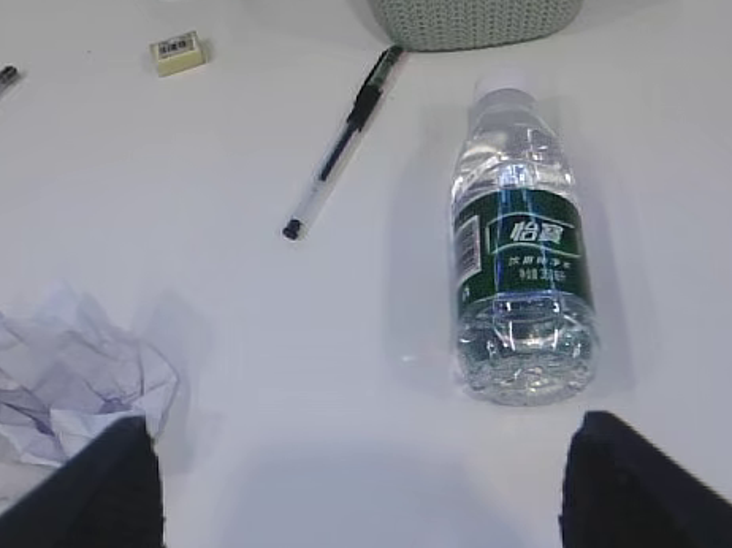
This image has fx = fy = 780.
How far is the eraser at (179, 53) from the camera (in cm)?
51.0
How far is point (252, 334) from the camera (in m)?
0.399
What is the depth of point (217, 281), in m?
0.420
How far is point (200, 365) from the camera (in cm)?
39.4
